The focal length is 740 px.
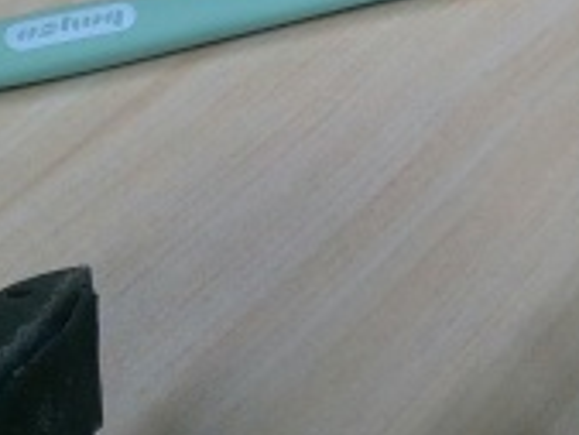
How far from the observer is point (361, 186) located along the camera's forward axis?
136 millimetres

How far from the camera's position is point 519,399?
0.386 ft

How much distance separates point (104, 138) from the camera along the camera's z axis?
14.1cm

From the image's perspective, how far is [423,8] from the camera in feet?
0.515

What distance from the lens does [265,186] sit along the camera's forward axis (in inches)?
5.35

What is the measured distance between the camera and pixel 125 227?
0.132m

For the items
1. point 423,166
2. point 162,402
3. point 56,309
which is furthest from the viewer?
point 423,166

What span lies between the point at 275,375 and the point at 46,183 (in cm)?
5.5

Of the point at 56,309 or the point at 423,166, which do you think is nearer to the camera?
the point at 56,309

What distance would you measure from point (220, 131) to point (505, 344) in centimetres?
6.4

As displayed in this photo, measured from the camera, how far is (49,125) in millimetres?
142

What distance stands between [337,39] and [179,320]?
6.7 cm

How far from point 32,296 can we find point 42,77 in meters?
0.072

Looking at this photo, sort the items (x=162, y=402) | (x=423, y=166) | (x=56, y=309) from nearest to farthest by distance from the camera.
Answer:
1. (x=56, y=309)
2. (x=162, y=402)
3. (x=423, y=166)

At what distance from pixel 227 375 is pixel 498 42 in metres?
0.088

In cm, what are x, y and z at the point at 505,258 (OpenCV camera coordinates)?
(3.8, 0.7, 13.0)

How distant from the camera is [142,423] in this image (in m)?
0.115

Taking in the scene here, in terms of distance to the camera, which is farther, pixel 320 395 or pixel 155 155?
pixel 155 155

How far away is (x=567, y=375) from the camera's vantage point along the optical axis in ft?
0.392

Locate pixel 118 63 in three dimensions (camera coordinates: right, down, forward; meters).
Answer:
(-0.033, -0.029, 0.145)

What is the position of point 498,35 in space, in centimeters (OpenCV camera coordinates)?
(4.3, -3.7, 15.4)

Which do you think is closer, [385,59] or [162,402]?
[162,402]

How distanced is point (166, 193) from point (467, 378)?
0.203ft
